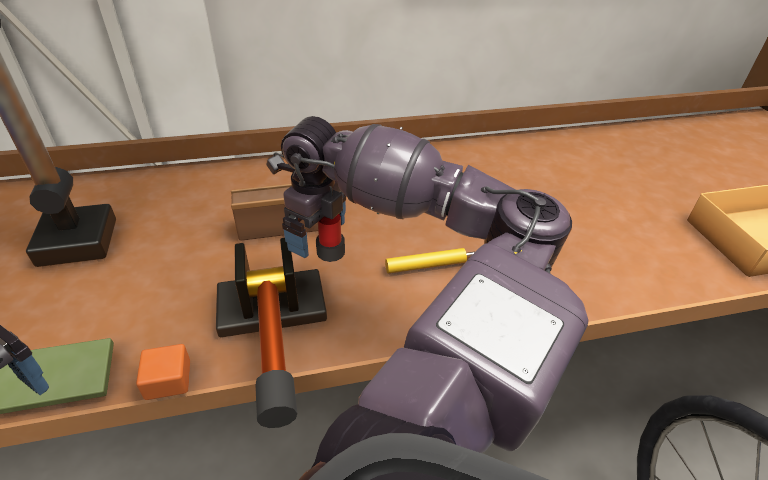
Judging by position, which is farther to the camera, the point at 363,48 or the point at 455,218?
the point at 363,48

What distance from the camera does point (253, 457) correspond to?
1626 mm

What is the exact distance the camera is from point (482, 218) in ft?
2.237

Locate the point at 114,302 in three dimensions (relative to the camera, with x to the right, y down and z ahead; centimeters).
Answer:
(-52.1, 12.1, 97.7)

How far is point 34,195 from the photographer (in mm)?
967

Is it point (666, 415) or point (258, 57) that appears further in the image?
point (258, 57)

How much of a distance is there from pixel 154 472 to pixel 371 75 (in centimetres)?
170.5

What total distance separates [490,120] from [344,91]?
0.950m

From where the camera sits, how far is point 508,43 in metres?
2.247

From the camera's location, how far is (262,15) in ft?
6.375

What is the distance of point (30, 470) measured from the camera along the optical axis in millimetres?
1576

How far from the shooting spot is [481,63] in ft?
7.481

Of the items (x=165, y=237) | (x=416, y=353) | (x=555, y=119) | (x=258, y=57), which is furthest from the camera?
(x=258, y=57)

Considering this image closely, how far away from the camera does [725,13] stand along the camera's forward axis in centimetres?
239.6

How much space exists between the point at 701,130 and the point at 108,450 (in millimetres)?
2133

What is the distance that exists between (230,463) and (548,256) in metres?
1.393

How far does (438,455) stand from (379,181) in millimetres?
516

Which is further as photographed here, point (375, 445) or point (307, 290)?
point (307, 290)

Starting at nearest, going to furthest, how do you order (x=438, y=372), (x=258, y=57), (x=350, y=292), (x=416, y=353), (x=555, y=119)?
(x=438, y=372) < (x=416, y=353) < (x=350, y=292) < (x=555, y=119) < (x=258, y=57)

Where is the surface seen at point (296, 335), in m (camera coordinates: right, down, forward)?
(-0.161, 0.176, 0.929)

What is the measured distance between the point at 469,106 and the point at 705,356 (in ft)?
4.759

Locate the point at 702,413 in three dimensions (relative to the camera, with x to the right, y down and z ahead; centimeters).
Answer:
(76.2, 41.5, 120.8)

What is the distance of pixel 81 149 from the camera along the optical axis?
1246 mm
